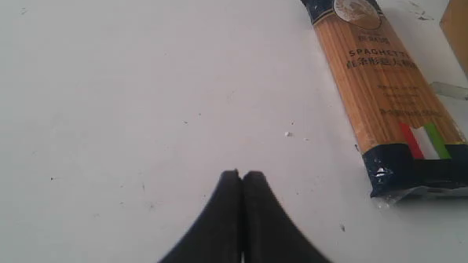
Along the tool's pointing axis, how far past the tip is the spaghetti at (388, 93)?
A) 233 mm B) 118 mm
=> A
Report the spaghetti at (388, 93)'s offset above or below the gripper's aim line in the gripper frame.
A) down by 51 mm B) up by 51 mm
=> A
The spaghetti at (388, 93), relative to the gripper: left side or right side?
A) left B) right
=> B
